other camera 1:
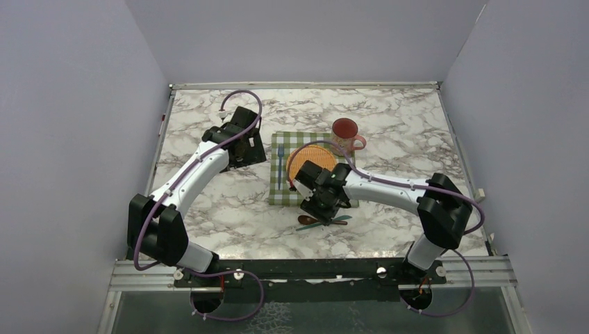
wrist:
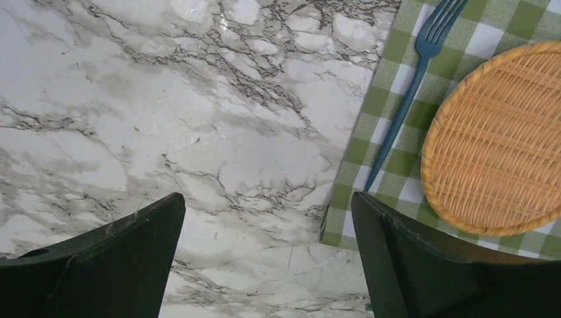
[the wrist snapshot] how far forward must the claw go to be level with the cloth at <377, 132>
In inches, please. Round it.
4
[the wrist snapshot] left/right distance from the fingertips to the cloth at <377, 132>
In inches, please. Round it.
right: 4
